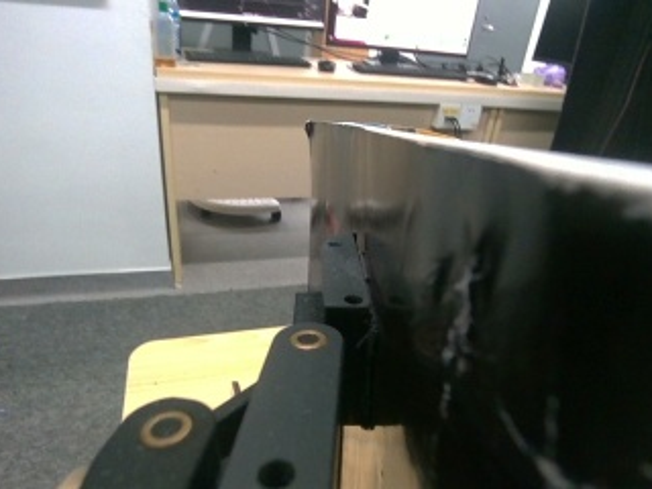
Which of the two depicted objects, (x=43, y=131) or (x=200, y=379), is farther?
(x=43, y=131)

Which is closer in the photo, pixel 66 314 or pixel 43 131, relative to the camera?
pixel 43 131

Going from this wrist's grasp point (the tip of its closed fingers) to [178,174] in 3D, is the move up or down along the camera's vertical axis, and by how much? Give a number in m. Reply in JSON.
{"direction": "up", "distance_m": 0.240}

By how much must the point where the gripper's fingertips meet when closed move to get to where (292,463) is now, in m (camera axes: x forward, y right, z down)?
(-0.063, -0.013, 0.018)

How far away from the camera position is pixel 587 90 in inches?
56.66

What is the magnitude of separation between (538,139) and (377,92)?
2.431 feet

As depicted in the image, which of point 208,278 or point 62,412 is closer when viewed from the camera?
point 62,412

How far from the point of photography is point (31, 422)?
1064 millimetres

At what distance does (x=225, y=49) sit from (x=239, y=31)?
104 mm

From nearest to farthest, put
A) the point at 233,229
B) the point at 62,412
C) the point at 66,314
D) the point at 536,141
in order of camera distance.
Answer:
1. the point at 62,412
2. the point at 66,314
3. the point at 536,141
4. the point at 233,229

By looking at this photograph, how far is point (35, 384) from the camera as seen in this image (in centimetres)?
116.7

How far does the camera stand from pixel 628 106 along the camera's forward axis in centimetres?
134.3

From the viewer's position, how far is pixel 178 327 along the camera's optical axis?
1.41m

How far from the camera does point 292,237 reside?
2.00 metres

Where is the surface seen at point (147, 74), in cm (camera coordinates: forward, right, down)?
(127.6, -51.8, -49.5)

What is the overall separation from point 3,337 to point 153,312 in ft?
1.41

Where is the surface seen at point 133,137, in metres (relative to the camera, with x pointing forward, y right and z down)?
(1.348, -0.591, -0.328)

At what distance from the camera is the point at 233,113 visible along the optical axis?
1.41m

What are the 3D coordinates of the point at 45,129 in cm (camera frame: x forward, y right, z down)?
(127.2, -81.5, -33.5)

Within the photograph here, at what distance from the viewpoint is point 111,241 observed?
148.6 centimetres

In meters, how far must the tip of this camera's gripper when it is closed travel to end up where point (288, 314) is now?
1.42

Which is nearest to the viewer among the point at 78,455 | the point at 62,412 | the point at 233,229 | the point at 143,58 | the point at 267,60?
the point at 78,455

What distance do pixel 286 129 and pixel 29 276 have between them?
990mm

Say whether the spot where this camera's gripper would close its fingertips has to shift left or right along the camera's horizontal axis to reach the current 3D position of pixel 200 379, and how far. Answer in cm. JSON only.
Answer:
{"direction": "left", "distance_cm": 12.9}

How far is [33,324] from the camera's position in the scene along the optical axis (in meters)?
1.36

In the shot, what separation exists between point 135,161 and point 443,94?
105.5cm

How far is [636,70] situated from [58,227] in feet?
6.04
